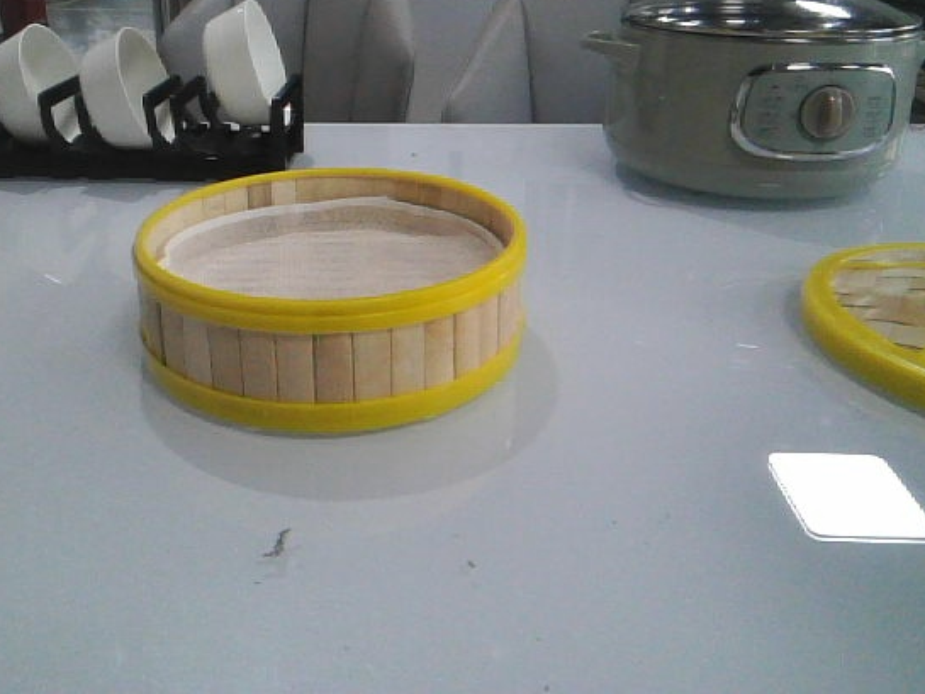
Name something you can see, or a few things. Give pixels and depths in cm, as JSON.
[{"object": "yellow woven bamboo steamer lid", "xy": [869, 306], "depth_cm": 47.1}, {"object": "white steamer liner paper", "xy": [325, 248], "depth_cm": 54.6}, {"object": "black dish rack", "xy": [179, 145], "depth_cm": 75.5}, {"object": "green electric cooking pot", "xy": [813, 114], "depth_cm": 62.4}]
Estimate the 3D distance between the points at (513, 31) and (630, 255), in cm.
56.0
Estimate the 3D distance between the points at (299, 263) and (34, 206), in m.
0.327
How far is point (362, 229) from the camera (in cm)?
57.2
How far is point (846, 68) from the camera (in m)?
0.624
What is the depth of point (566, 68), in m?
1.081
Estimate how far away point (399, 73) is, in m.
1.422
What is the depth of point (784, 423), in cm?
41.2
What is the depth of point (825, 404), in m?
0.427
